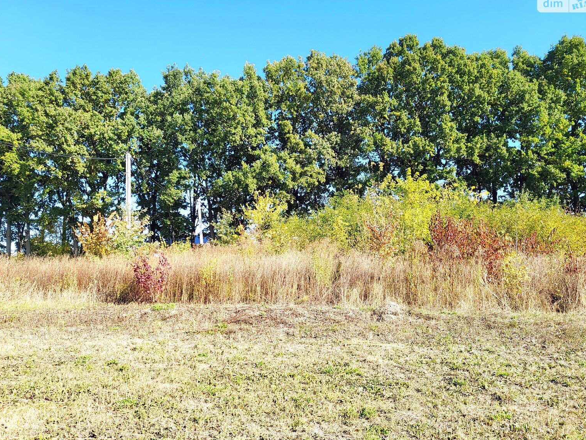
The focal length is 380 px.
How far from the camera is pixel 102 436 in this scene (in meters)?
2.63

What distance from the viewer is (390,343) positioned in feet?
15.6

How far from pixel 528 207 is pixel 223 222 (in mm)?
13551

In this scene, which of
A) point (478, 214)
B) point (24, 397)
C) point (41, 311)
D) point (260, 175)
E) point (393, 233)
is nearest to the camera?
point (24, 397)

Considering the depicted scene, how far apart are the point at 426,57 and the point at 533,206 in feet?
47.1

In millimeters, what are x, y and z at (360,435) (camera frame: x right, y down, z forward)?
(469, 1488, 2597)

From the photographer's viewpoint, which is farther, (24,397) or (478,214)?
(478,214)

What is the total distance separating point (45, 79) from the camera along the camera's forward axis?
2429cm

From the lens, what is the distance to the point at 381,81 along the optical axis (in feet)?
77.5

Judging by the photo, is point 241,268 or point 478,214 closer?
point 241,268

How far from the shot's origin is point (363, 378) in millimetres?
3604

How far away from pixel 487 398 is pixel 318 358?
1.72 m

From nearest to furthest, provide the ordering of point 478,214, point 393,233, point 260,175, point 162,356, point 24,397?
point 24,397 < point 162,356 < point 393,233 < point 478,214 < point 260,175

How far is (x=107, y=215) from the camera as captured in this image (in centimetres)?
2309

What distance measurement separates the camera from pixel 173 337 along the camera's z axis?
528cm

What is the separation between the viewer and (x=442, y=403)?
305cm

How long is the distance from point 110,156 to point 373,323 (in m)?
21.7

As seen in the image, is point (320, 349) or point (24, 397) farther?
point (320, 349)

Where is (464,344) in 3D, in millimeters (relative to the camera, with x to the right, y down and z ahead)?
(2137, 1549, 4658)

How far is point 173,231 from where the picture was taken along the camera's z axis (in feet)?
81.9

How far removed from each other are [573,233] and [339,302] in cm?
685

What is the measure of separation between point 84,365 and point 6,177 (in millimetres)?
27522

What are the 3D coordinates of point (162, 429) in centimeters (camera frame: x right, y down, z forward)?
(-93, 149, 270)
